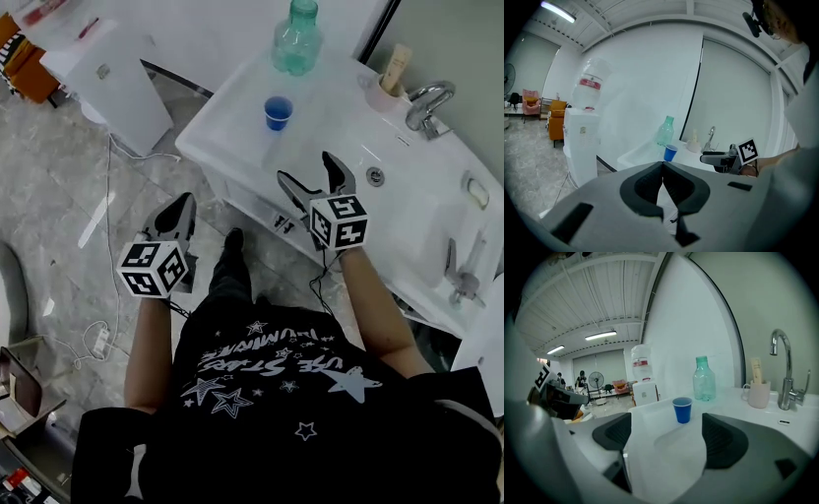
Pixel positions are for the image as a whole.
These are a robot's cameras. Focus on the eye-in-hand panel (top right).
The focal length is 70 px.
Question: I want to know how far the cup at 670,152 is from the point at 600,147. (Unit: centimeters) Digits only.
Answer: 119.4

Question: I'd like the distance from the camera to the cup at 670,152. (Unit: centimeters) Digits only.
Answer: 36.2

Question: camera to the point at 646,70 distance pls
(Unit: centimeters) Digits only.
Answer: 76.0

